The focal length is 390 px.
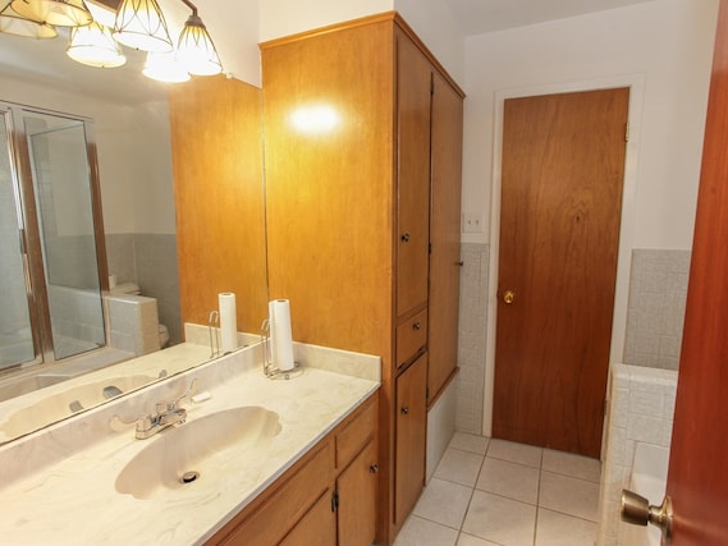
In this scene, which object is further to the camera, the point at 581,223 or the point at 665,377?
the point at 581,223

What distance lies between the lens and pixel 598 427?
7.37ft

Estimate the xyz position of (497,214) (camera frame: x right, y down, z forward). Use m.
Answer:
(0.82, -0.36, 2.33)

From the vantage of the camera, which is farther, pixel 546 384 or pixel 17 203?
pixel 546 384

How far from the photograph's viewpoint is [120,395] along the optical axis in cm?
123

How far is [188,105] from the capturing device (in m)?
1.49

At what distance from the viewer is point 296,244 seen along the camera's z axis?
1.69 meters

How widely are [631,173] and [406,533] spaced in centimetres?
214

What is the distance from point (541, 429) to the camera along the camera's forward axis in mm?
2382

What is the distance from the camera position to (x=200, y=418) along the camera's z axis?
130 cm

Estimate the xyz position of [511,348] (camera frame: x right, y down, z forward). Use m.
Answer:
(0.93, 0.47, 2.40)

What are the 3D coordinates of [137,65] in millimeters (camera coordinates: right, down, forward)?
(-734, -675, 1296)

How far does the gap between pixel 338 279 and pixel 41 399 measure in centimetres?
98

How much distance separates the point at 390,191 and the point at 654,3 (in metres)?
1.77

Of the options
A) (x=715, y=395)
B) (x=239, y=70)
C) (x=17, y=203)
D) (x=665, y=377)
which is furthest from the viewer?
(x=239, y=70)

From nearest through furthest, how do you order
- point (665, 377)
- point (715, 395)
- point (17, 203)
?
point (715, 395)
point (17, 203)
point (665, 377)

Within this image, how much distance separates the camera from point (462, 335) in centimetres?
252

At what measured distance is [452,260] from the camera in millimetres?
2296

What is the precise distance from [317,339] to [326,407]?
39cm

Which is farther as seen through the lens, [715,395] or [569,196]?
[569,196]

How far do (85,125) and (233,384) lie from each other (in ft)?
3.28

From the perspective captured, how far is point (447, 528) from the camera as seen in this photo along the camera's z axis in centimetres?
180

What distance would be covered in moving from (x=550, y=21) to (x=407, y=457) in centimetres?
242
